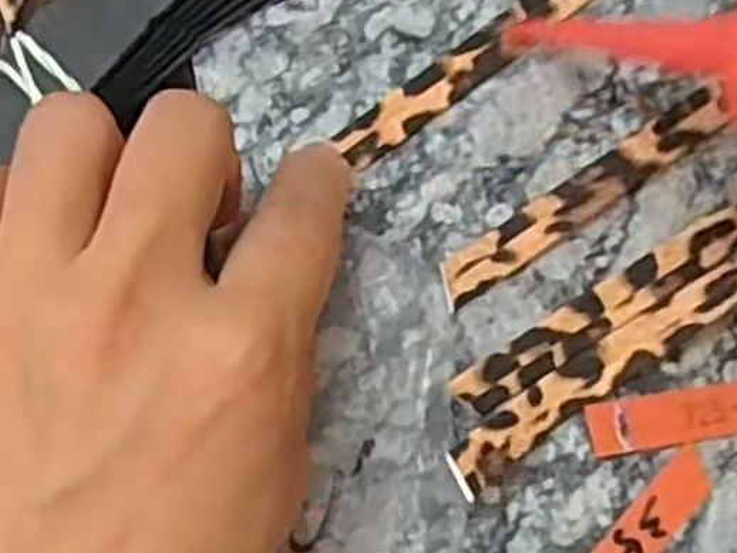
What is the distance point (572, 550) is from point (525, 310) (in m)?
0.056

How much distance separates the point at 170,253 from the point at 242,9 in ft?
0.314

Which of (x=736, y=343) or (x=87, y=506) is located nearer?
(x=87, y=506)

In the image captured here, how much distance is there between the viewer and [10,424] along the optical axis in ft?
0.545

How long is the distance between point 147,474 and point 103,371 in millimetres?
19

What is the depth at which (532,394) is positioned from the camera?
24.1cm

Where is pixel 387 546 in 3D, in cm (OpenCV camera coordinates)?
(0.4, 6.1, 23.2)

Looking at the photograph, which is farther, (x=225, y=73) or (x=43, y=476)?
(x=225, y=73)

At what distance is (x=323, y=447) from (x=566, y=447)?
0.186ft

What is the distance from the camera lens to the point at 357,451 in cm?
23.4

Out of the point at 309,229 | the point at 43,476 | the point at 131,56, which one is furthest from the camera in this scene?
the point at 131,56

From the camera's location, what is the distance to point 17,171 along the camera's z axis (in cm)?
18.5

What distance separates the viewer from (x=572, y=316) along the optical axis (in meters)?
0.247

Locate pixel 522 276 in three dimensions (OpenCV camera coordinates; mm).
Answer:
(36, 0, 249)

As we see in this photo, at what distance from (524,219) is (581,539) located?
75 millimetres

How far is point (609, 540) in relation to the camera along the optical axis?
0.785ft

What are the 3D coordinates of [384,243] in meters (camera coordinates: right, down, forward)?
(0.003, -0.008, 0.246)

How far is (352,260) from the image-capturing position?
0.800 ft

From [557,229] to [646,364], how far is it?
0.124ft

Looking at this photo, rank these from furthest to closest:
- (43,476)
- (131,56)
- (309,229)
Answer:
(131,56)
(309,229)
(43,476)

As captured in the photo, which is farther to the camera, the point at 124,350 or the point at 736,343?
the point at 736,343

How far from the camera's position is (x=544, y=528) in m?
0.238

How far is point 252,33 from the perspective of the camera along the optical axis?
0.825 ft
